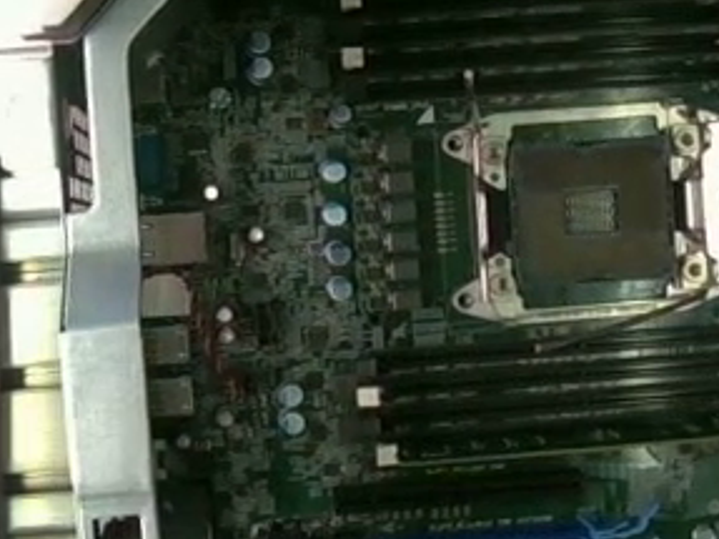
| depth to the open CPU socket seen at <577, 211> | 360 mm |
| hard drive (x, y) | hard drive not found |
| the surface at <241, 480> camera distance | 351 mm |
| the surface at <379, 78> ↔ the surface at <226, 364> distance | 114 mm |
